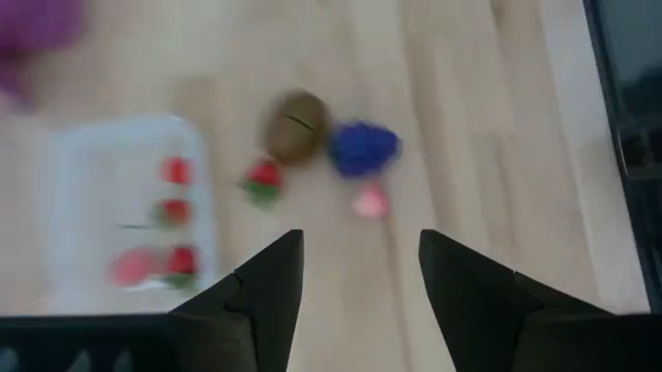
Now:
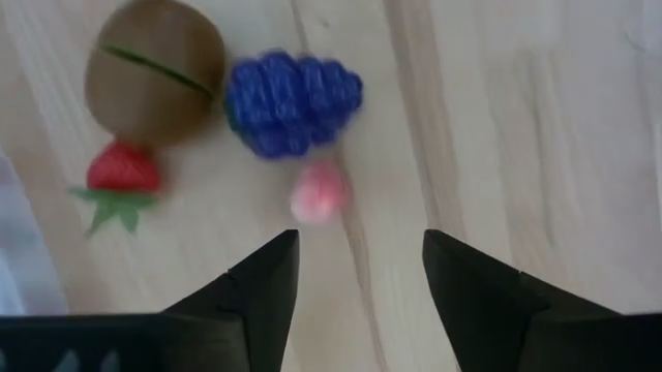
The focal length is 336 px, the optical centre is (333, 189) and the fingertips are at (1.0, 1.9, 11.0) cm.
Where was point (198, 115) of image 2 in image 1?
[309, 150]
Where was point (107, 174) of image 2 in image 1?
[262, 173]
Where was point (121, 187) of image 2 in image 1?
[264, 181]
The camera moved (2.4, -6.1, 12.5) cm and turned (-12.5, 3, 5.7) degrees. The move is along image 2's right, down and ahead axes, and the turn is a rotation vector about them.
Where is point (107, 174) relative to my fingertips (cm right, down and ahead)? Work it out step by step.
In image 1: (262, 173)
Lens distortion: small
Corrected for the turn = (262, 173) rotated by (12.5, -3, -5.7) degrees = (236, 105)
Shift in x = 236 − 107 = 129 px
Pixels from centre = 236 − 333 = -97 px
Depth = (focal length × move right − pixels from centre × move ahead) ÷ shift = (336 × 2.4 − (-97) × 12.5) ÷ 129 = (806.4 − (-1212.5)) ÷ 129 = 2018.9 ÷ 129 = 15.7 cm
Right of the camera = (x − centre x) × depth ÷ focal length = (107 − 333) × 15.7 ÷ 336 = -10.6 cm
Down from the camera = (y − centre y) × depth ÷ focal length = (174 − 189) × 15.7 ÷ 336 = -0.7 cm
Offset = (right, down, depth) − fingertips = (-10.6, -0.7, 15.7) − (1.0, 1.9, 11.0) = (-11.6, -2.6, 4.7) cm
If I closed now, would that point be between the fingertips? no
